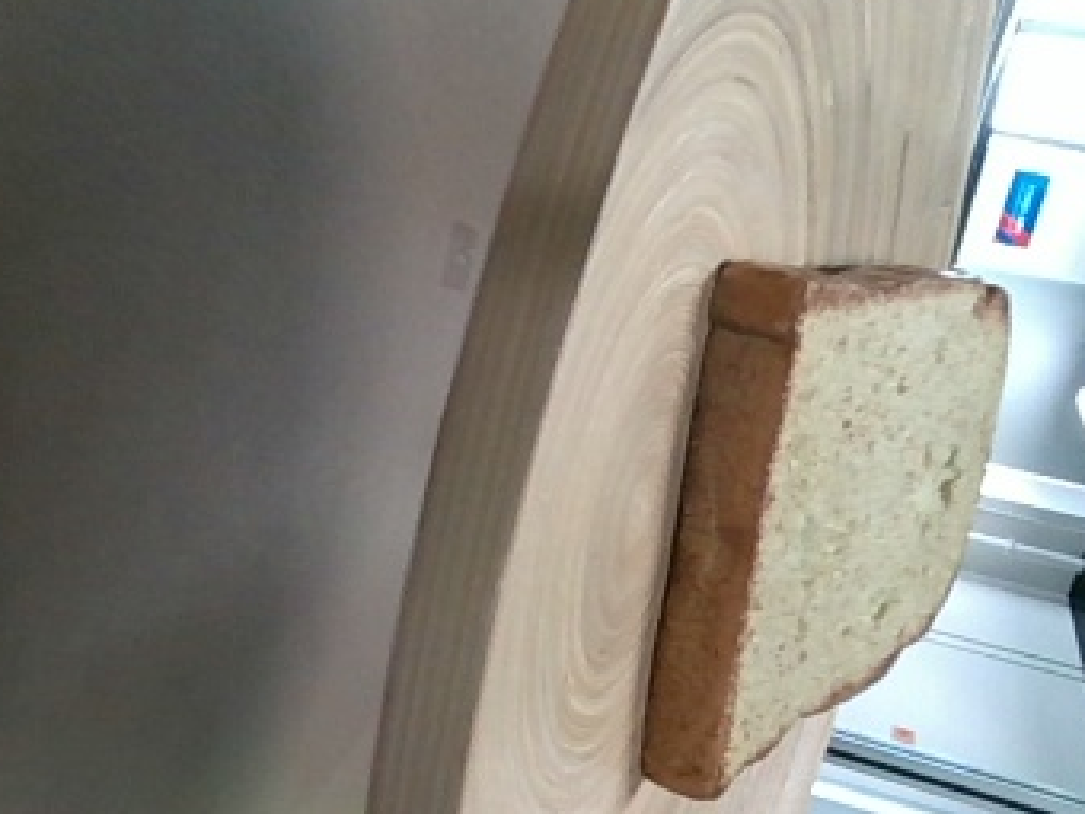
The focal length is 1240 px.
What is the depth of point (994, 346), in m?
0.275
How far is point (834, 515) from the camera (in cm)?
23.2
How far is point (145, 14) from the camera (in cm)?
23.0
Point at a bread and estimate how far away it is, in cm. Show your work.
Pixel: (850, 387)
Endpoints: (796, 719), (867, 268)
Size in the image = √((867 - 796)² + (719 - 268)²) = 457 px
Physical size ≈ 8.9 cm
Distance from the camera = focal length × physical size / size in the image = 1240 × 8.9 / 457 = 24.1 cm
